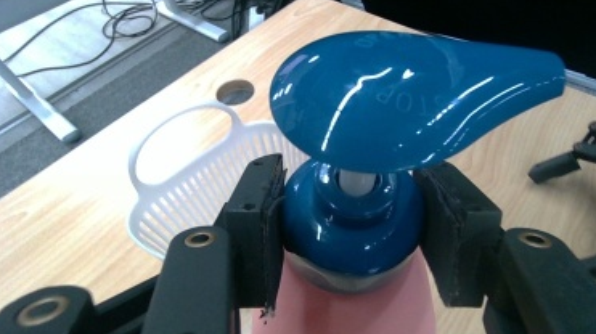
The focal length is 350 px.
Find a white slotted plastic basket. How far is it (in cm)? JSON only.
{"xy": [180, 203], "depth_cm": 27.5}
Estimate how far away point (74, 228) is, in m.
0.345
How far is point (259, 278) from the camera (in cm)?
7.8
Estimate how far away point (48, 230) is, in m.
0.346
